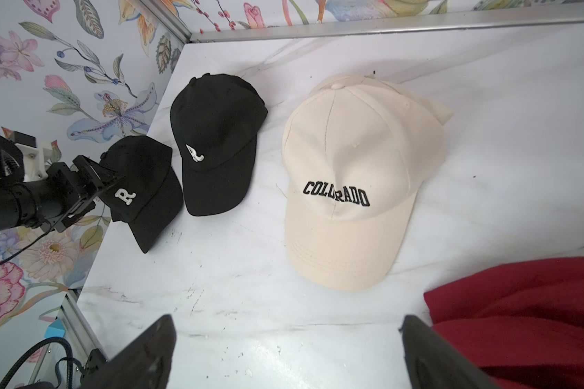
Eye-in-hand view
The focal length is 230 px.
To point right at the black cap at pixel (217, 109), I need to shift 11.1 cm to the left and 4.2 cm up.
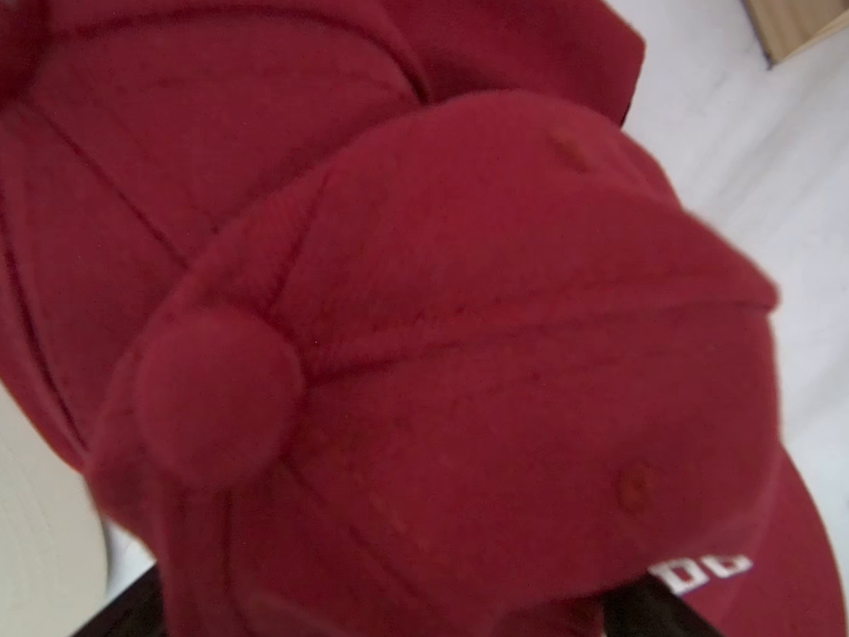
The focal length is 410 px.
To point right at the wooden chessboard box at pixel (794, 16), I need to shift 12.7 cm to the right and 11.6 cm up.
